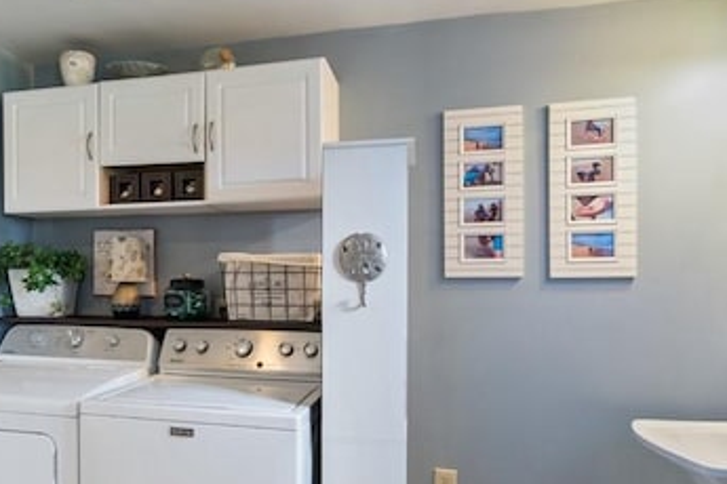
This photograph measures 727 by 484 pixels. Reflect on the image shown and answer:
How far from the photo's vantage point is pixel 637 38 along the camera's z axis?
7.79 ft

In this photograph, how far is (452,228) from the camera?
238 cm

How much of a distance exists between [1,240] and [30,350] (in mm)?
530

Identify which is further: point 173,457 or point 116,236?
point 116,236

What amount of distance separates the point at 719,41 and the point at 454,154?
3.16ft

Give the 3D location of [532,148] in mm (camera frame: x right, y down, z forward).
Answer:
(614, -346, 2386)

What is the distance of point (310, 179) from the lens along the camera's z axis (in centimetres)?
215

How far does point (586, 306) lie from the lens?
7.65ft

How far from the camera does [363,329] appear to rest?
1.65 meters

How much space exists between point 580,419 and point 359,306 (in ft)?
3.77

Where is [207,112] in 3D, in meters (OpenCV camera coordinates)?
(-0.61, -0.49, 2.21)

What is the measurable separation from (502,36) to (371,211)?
1.15m

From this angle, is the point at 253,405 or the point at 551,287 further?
the point at 551,287

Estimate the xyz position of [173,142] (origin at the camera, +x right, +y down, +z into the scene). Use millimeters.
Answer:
(-754, -388, 2219)

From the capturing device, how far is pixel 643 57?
2.37 metres

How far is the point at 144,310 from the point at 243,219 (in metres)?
0.61

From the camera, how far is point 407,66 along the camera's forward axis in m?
2.46

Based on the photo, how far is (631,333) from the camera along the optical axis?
231 centimetres

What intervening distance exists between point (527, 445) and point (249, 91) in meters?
1.71

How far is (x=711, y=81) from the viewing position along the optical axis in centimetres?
234
